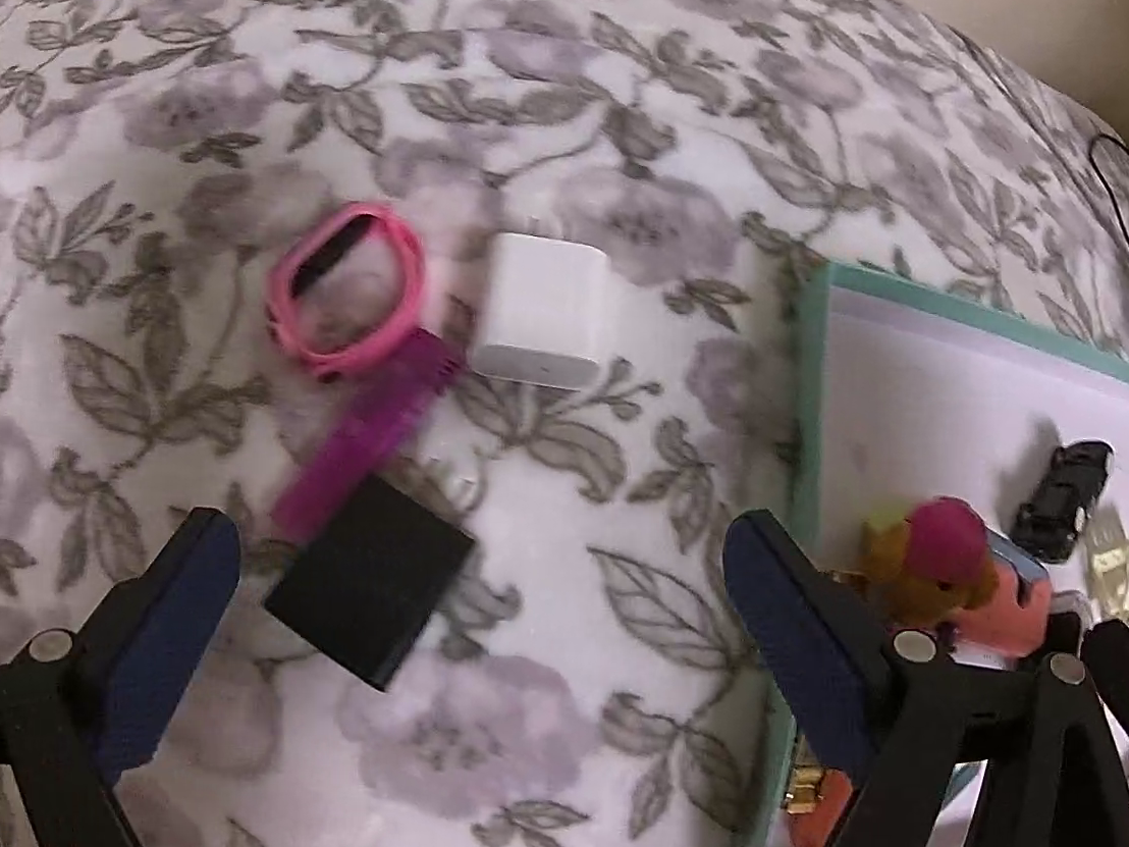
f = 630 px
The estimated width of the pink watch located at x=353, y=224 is 61 millimeters.
